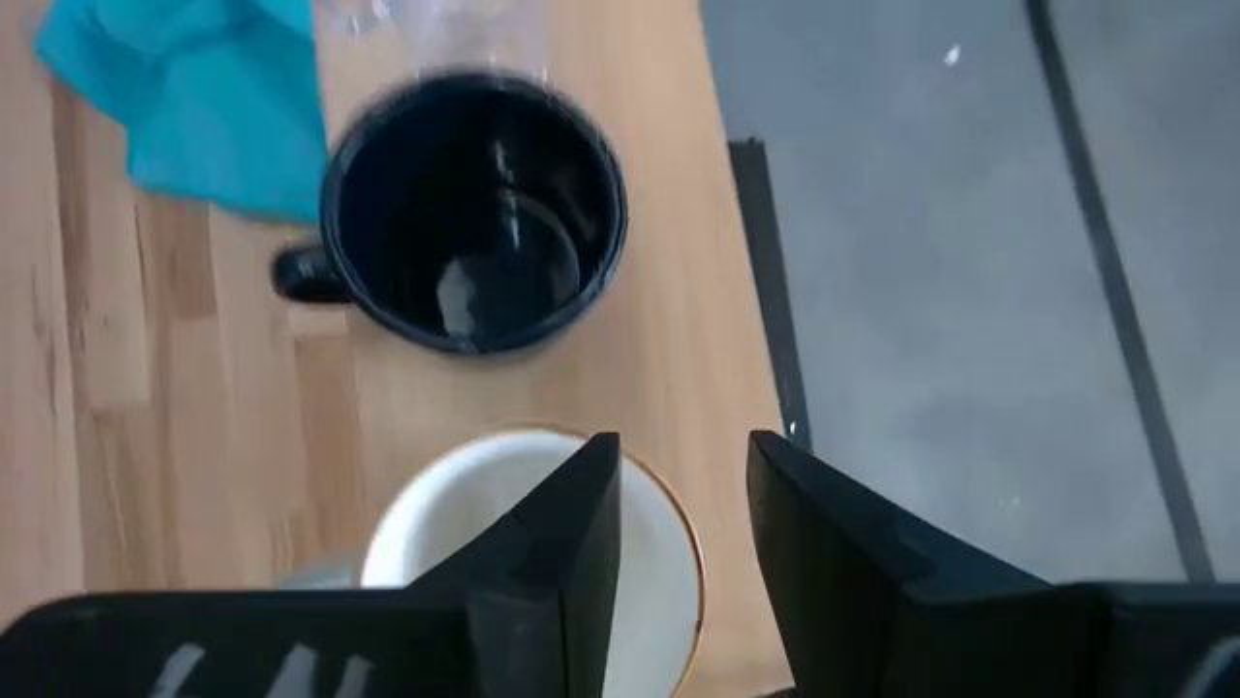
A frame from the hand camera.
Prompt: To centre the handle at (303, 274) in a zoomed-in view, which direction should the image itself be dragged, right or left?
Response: right

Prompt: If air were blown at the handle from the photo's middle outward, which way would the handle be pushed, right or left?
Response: left

